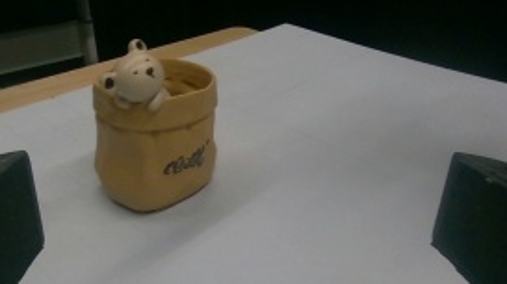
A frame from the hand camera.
If the robot grabbed at the view's centre and missed the cup, on which side of the cup did that attempt land, right or left?
Answer:
Right.
Would a small pan to the left move the cup closer to the edge of the picture?
Answer:
No.
